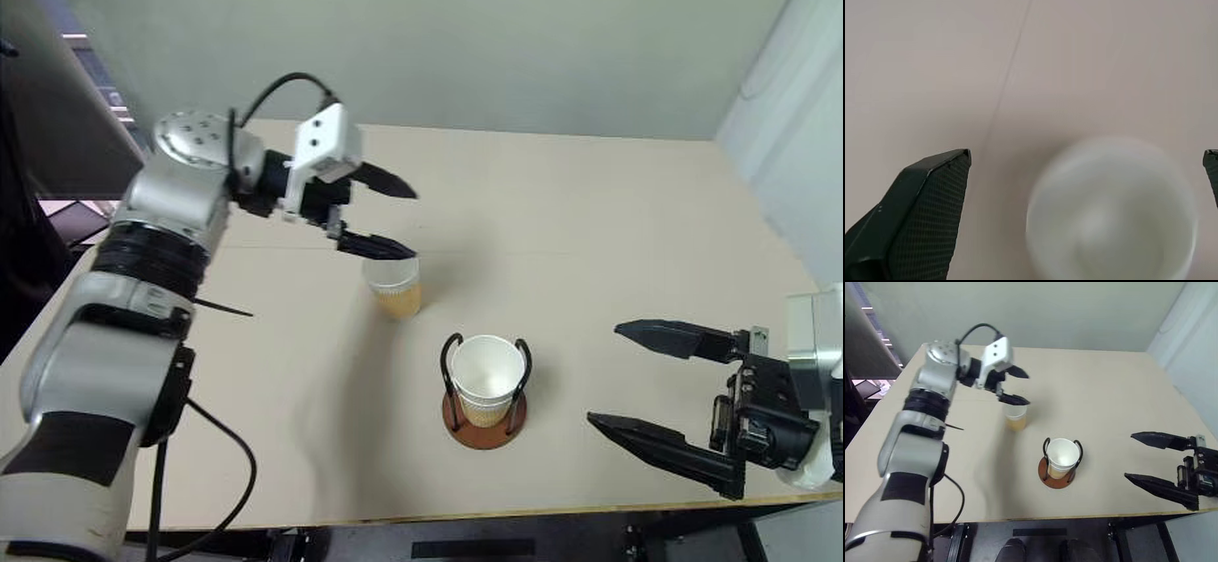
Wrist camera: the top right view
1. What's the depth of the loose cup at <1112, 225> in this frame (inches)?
8.9 in
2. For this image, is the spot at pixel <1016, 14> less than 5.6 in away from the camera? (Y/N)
N
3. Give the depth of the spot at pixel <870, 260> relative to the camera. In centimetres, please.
5.9 cm
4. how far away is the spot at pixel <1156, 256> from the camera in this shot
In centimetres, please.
20.5 cm
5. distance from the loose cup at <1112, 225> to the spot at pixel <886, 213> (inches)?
7.2 in
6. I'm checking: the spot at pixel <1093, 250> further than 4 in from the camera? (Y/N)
Y
